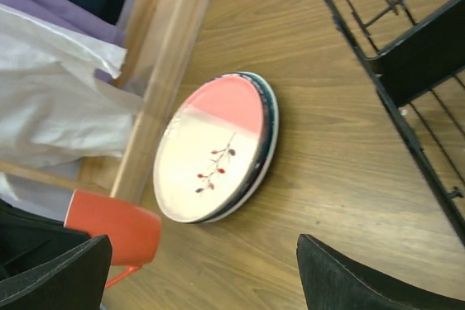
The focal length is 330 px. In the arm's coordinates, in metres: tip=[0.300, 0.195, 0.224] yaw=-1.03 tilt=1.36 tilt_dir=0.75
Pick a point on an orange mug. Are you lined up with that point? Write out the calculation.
Orange mug: pixel (131, 226)
Spot straight below the gripper: (377, 286)
Gap right in the picture ≈ -0.207 m
Gap up in the picture ≈ 0.078 m
Picture right, in the arm's axes = (cos(yaw), sin(yaw)) = (cos(-1.03), sin(-1.03)) = (0.515, -0.857)
Picture up, in the arm's axes = (-sin(yaw), cos(yaw)) = (0.857, 0.515)
Move = gap right * picture right + gap up * picture up = -0.207 * (0.515, -0.857) + 0.078 * (0.857, 0.515) = (-0.040, 0.218) m
Goal = tip + move = (0.300, 0.195) + (-0.040, 0.218) = (0.260, 0.413) m
Distance to move = sqrt((-0.040)^2 + 0.218^2) = 0.222 m
Lined up (within 0.02 m)? 0.222 >= 0.02, so no
